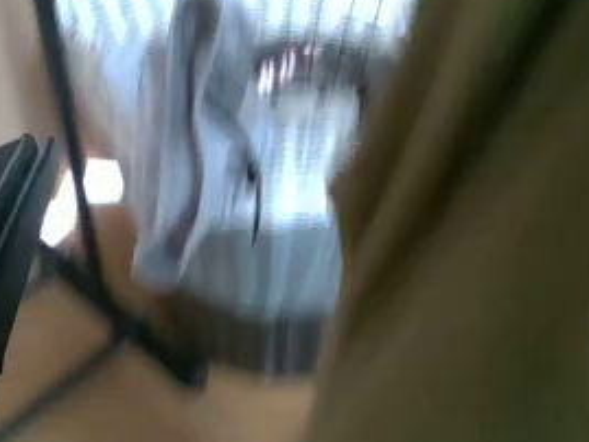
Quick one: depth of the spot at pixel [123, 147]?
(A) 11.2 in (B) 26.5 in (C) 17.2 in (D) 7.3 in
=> (B)
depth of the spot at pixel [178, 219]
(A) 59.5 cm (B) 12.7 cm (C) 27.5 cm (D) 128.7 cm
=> (A)
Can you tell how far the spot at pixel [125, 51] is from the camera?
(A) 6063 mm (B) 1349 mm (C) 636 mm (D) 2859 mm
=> (C)
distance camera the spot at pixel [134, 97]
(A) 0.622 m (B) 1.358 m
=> (A)
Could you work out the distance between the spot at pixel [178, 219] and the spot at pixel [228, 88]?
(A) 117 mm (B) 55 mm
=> (A)
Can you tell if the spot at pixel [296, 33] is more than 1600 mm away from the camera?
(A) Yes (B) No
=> (B)
